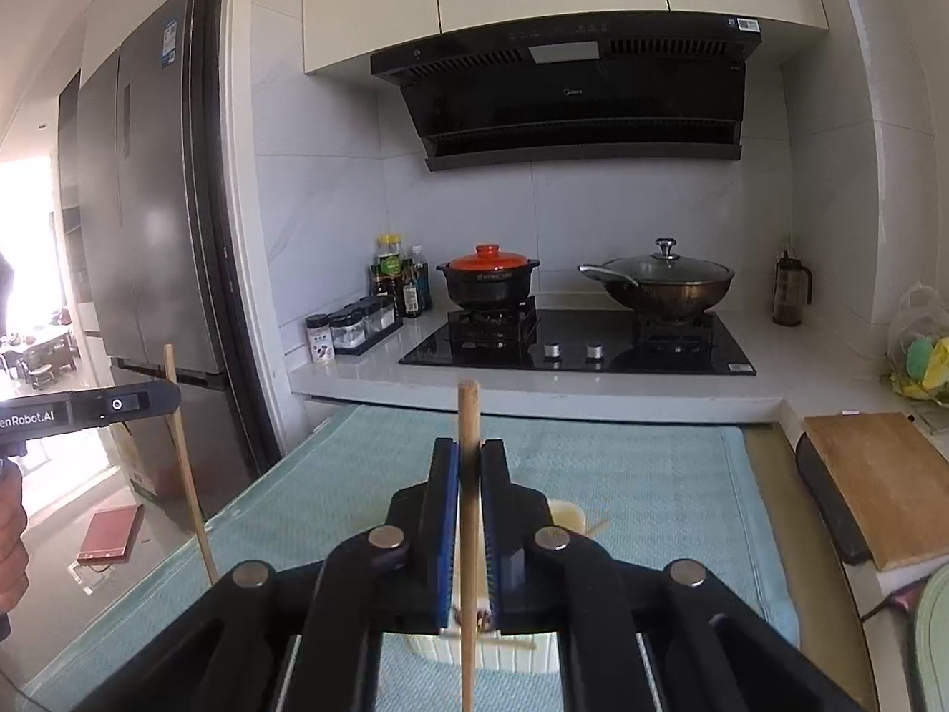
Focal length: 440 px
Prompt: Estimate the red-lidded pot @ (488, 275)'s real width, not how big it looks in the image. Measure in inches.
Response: roughly 8.0 inches

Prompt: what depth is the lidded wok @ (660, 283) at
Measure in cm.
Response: 80.3 centimetres, roughly.

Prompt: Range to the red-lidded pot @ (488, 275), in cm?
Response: 98.7 centimetres, roughly.

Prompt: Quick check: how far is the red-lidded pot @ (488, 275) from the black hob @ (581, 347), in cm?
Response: 26.2 centimetres

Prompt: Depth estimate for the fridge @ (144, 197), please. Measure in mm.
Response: 918 millimetres from the camera.

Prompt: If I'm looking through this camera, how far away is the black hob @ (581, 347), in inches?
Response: It's 36.8 inches away.

